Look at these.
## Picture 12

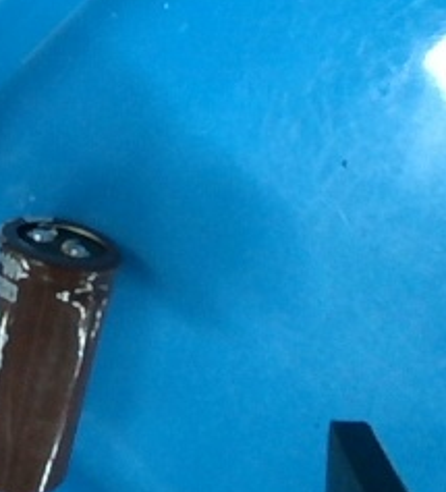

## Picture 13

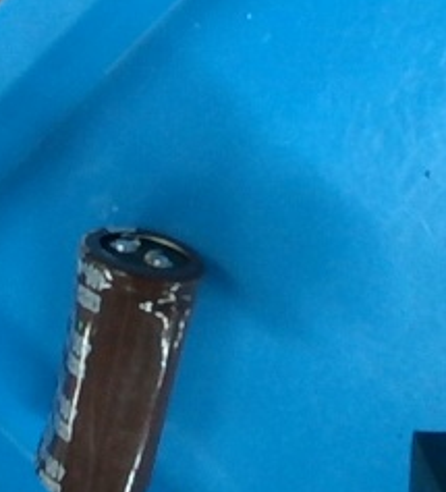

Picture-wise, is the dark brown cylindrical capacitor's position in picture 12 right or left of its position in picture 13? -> left
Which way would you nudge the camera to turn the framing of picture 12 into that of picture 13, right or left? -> left
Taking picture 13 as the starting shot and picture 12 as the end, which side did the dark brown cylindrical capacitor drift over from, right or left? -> right
